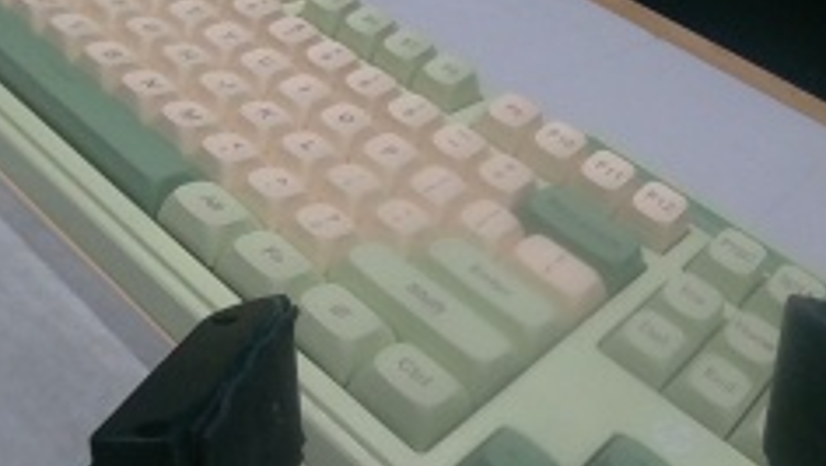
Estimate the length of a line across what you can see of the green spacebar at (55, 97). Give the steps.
True span ≈ 1.7 cm
Opposite edges: (39, 116), (78, 72)
Apparent span = √((78 − 39)² + (116 − 72)²) = 59 px
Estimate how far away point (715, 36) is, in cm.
170.4
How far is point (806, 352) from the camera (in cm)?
9.1
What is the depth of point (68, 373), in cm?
17.5
